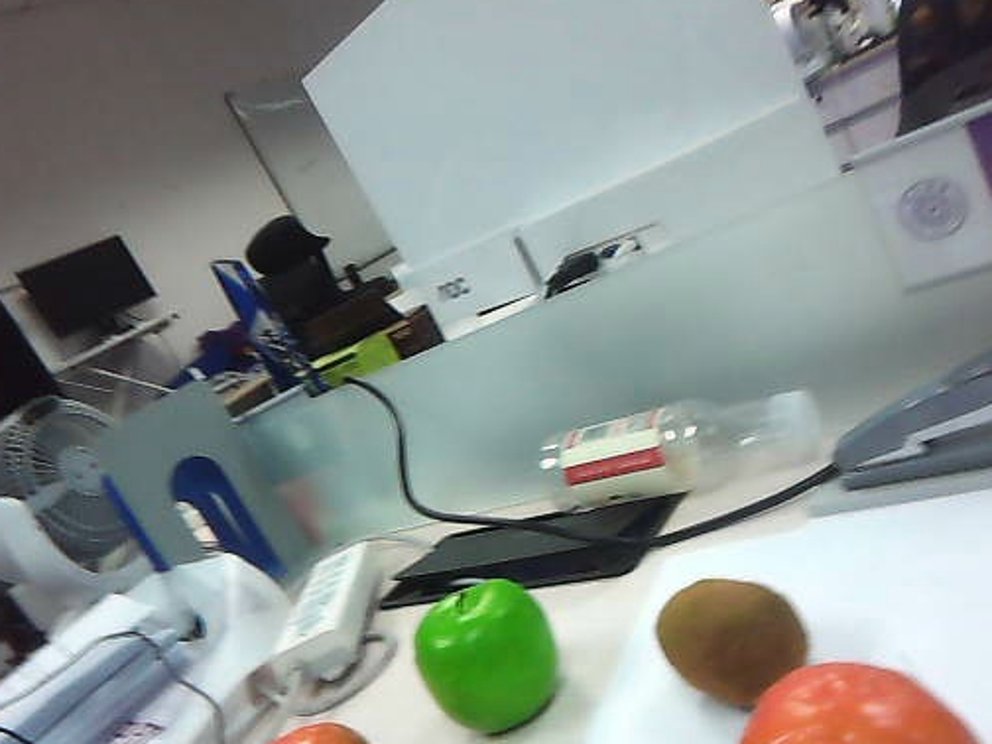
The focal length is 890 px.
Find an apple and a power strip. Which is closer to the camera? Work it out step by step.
Apple: pixel (487, 652), depth ≈ 47.0 cm
Power strip: pixel (319, 642), depth ≈ 65.8 cm
Depths: 47.0 < 65.8
Answer: apple
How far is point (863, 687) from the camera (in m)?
0.28
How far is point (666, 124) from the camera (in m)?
0.73
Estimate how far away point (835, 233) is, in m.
0.55
